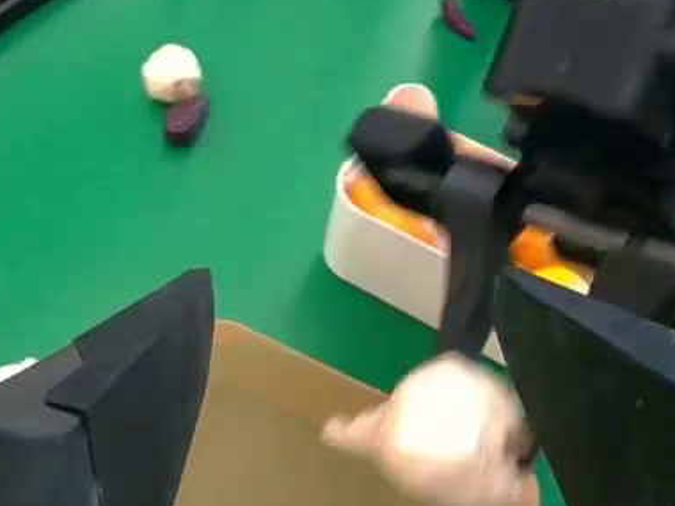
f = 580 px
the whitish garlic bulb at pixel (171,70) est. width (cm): 4.6
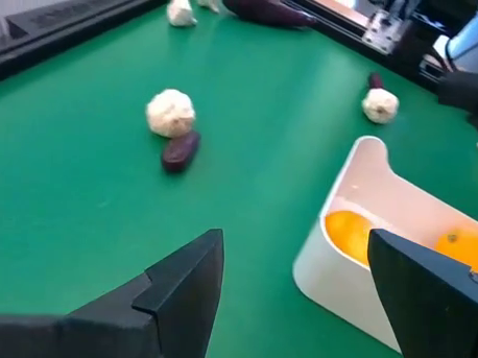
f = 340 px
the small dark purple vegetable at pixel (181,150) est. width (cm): 2.4
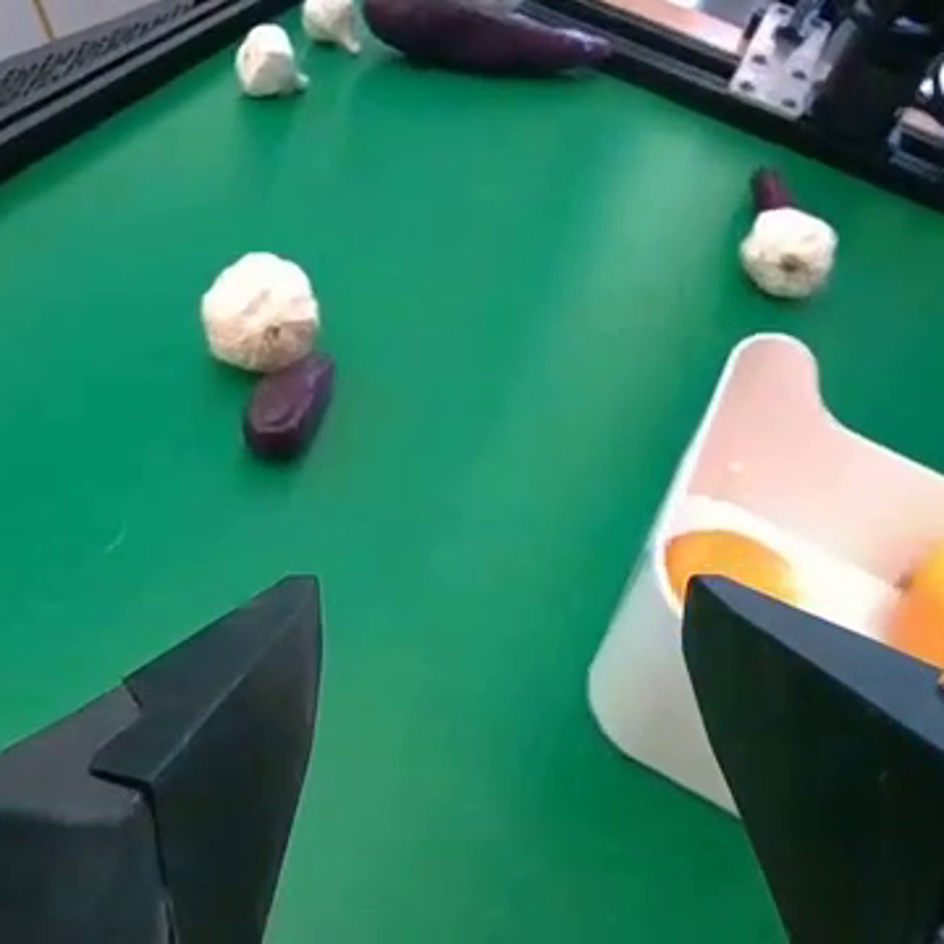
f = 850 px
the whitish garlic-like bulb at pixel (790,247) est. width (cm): 4.5
